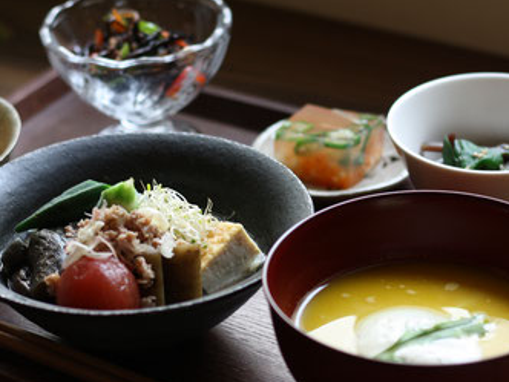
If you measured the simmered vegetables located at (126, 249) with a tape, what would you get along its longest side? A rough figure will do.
about 11 centimeters
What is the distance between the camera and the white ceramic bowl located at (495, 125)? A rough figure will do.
about 71 centimeters
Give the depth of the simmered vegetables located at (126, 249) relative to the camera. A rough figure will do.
about 60 centimeters
